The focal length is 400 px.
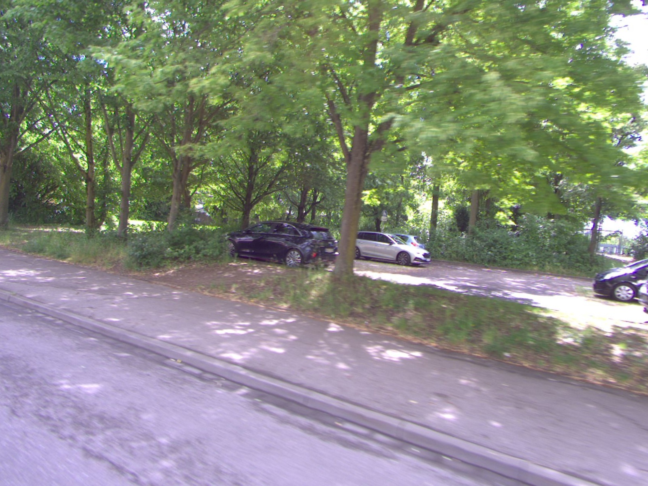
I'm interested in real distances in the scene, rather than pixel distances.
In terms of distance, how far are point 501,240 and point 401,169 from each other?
2215 cm

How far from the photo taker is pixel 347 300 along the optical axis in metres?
7.94

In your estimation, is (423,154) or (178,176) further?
(178,176)

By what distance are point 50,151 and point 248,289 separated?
54.1 ft

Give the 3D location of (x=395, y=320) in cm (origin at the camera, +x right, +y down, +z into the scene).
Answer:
(127, 133, 705)

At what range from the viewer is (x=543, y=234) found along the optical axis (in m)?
25.8

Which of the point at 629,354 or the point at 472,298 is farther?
the point at 472,298

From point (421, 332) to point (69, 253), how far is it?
10.7 meters

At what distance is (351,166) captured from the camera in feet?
29.2

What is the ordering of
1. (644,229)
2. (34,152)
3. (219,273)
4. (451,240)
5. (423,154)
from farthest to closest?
1. (644,229)
2. (451,240)
3. (34,152)
4. (219,273)
5. (423,154)

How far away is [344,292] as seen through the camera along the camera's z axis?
8117mm

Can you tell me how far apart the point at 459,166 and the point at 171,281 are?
743 centimetres

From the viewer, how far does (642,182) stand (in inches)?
199

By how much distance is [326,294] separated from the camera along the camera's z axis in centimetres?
802

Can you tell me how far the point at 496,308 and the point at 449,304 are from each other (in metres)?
0.90

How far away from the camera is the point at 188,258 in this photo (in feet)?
37.4

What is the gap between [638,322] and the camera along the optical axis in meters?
8.68

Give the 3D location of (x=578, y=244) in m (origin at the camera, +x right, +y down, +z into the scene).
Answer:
(15.89, 0.10, 24.40)

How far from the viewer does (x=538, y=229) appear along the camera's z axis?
26.2 metres

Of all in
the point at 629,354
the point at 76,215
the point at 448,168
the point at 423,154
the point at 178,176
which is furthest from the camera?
the point at 76,215

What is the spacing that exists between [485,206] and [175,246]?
27.4 m

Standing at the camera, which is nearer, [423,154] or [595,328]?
[423,154]

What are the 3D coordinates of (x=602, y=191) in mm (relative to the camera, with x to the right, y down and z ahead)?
(4053, -726, 5697)
